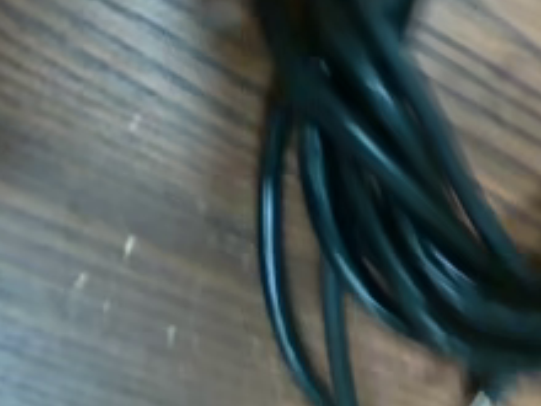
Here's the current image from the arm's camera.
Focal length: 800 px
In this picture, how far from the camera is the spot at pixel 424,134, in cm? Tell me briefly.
11.5 cm, roughly.
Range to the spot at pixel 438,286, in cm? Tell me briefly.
12.2 cm or so.
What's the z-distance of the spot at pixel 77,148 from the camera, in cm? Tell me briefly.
The depth is 14.1 cm.
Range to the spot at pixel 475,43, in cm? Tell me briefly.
Somewhere near 15.4 cm.
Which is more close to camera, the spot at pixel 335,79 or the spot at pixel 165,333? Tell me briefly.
The spot at pixel 335,79, it seems.
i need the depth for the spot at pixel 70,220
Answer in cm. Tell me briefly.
Roughly 14.4 cm from the viewpoint.
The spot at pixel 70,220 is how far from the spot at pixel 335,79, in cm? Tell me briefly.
The distance is about 5.8 cm.
